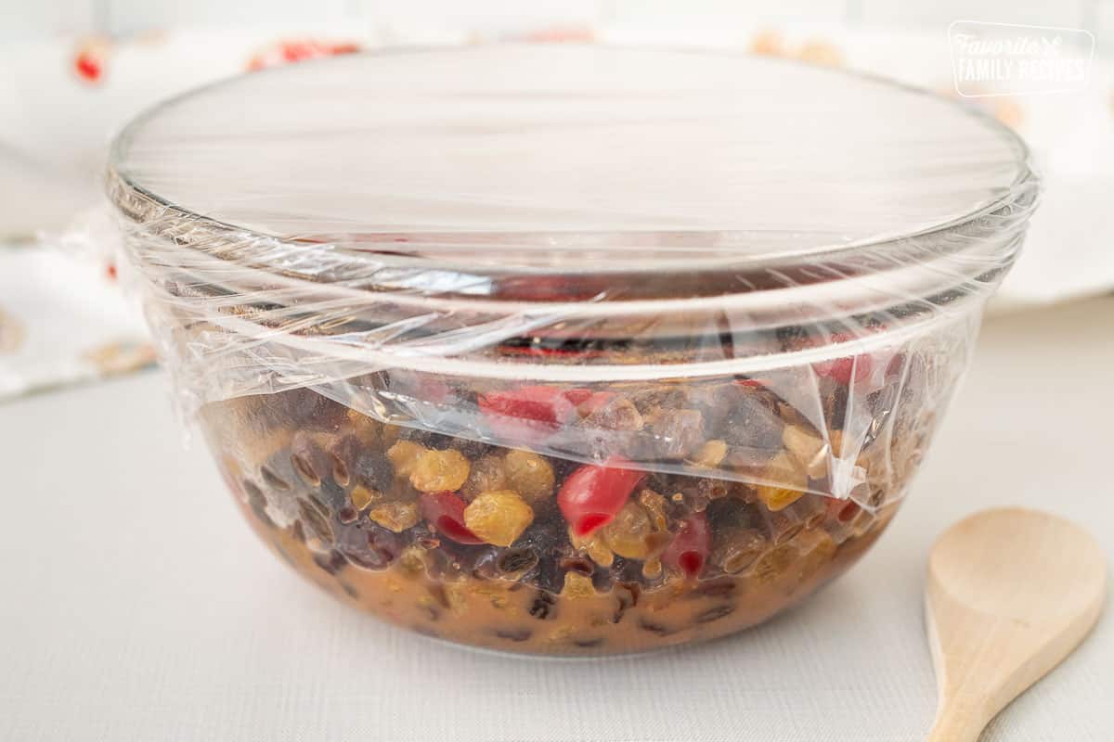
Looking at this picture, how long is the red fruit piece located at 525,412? 23 millimeters.
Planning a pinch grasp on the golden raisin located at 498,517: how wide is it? 14 millimeters.
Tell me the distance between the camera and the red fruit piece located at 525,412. 445 millimeters.
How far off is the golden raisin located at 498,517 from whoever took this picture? 453 millimeters.
